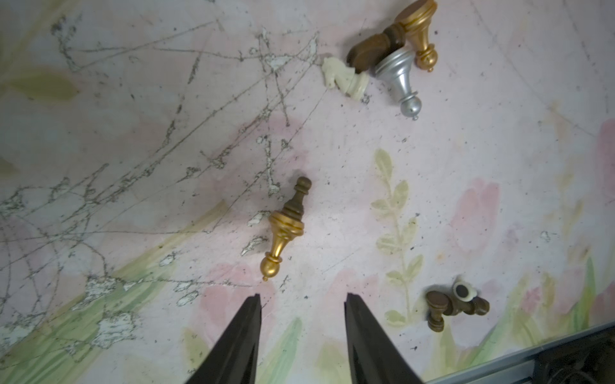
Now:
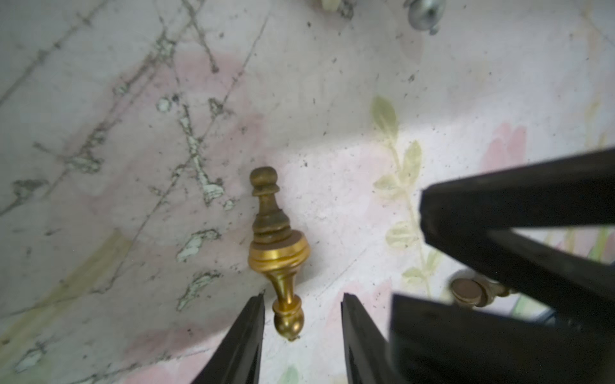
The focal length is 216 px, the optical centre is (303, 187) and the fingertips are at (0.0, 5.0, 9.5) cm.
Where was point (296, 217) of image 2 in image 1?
[317, 214]
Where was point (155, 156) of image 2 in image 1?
[250, 165]
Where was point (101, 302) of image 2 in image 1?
[205, 238]
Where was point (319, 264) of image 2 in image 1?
[328, 249]
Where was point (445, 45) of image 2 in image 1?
[430, 122]
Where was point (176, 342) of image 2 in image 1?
[236, 275]
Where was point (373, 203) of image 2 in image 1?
[370, 217]
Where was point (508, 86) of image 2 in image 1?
[481, 153]
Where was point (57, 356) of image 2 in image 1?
[179, 263]
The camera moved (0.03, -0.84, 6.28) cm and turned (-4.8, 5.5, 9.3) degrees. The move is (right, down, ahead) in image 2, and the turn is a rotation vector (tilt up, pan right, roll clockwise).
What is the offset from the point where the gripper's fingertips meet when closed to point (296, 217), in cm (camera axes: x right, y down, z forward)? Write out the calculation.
Same point in image 1: (317, 214)
Lens distortion: small
With the camera's turn undone = (317, 214) rotated by (4.8, -5.5, -9.3) degrees = (299, 195)
Parallax in y = 195 − 217 = -22 px
Pixels from centre = 195 − 187 = 8 px
Depth = (focal length × move down − pixels from centre × move ahead) / parallax = (216 × (-0.84) − 8 × 6.28) / (-22) = (-181.44 − 50.24) / (-22) = -231.68 / (-22) = 10.5 cm
Right of the camera = (x − centre x) × depth / focal length = (296 − 303) × 10.5 / 216 = -0.3 cm
Down from the camera = (y − centre y) × depth / focal length = (217 − 187) × 10.5 / 216 = 1.5 cm
Offset = (right, down, depth) − fingertips = (-0.3, 1.5, 10.5) − (0.0, 5.0, 9.5) = (-0.3, -3.5, 1.0) cm
Would closing now pinch that exact spot? no
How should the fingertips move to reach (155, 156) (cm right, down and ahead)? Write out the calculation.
Same point in image 1: (250, 165)
Lens distortion: small
With the camera's turn undone = (250, 165) rotated by (4.8, -5.5, -9.3) degrees = (222, 157)
Parallax in x = 222 − 155 = 67 px
Pixels from centre = 222 − 303 = -81 px
Depth = (focal length × move right − pixels from centre × move ahead) / parallax = (216 × 0.03 − (-81) × 6.28) / 67 = (6.48 − (-508.68)) / 67 = 515.16 / 67 = 7.7 cm
Right of the camera = (x − centre x) × depth / focal length = (155 − 303) × 7.7 / 216 = -5.3 cm
Down from the camera = (y − centre y) × depth / focal length = (156 − 187) × 7.7 / 216 = -1.1 cm
Offset = (right, down, depth) − fingertips = (-5.3, -1.1, 7.7) − (0.0, 5.0, 9.5) = (-5.3, -6.1, -1.8) cm
Would closing now pinch that exact spot? no
